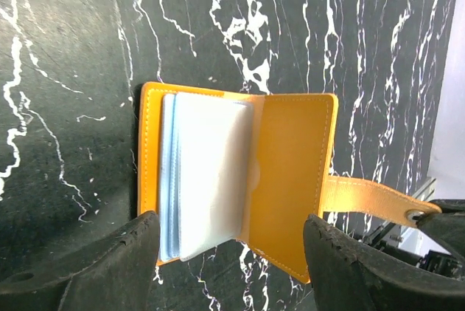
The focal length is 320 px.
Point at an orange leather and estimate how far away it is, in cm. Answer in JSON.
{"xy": [294, 191], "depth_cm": 18.3}
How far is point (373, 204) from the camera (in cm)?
17.7
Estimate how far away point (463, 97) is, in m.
0.571
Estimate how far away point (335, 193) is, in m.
0.176
